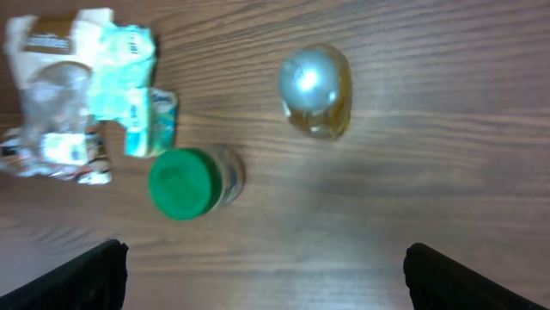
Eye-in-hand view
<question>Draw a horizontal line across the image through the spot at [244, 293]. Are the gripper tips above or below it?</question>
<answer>The gripper tips appear above the spot at [244, 293] in the image.</answer>
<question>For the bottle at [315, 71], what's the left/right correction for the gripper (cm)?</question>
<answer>Looks like 2.1 centimetres right.</answer>
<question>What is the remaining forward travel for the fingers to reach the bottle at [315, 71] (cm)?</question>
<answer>Around 6.7 centimetres to go.</answer>
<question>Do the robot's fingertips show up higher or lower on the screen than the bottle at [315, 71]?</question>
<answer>The robot's fingertips are lower in the photo.</answer>
